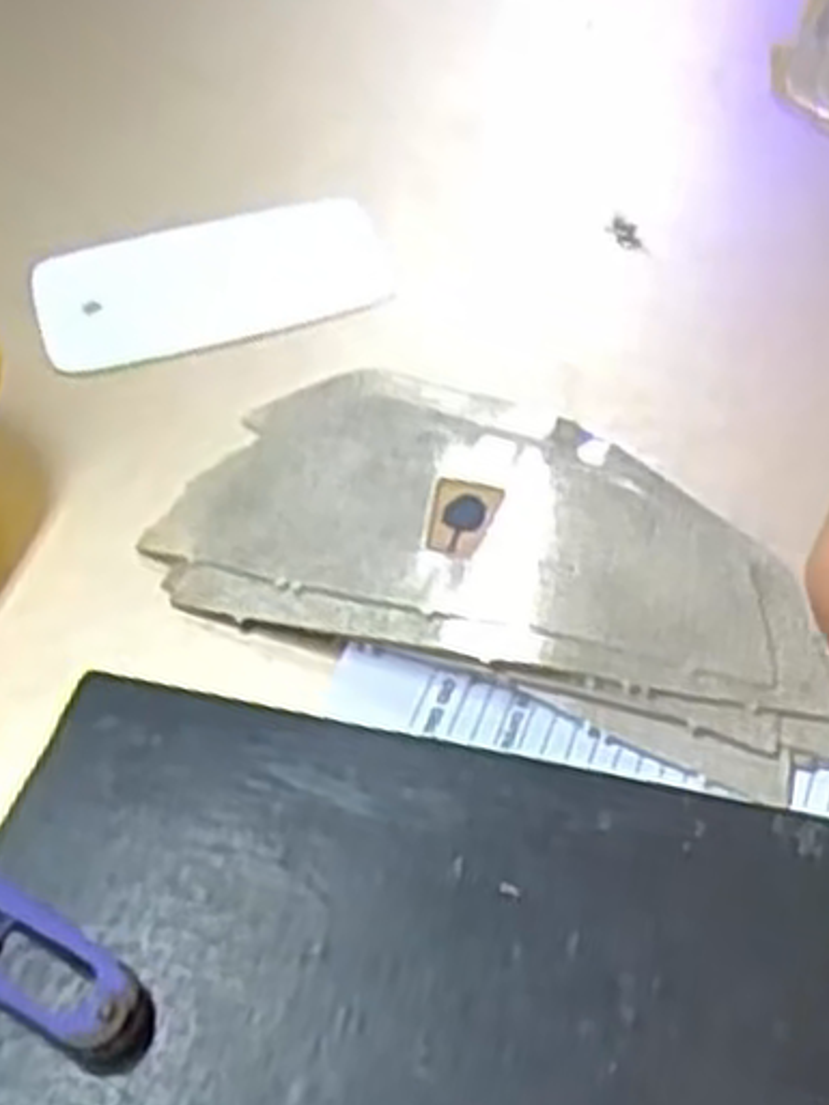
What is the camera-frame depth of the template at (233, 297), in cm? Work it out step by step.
Edge pixels: (36, 326), (383, 245)
Real size parallel to the image plane ≈ 11.0 cm
Size in pixels = sqrt((383 - 36)^2 + (326 - 245)^2) = 356 px
Focal length ≈ 1600 px
Depth = focal length * real size / size in pixels = 1600 * 11.0 / 356 = 49.4 cm
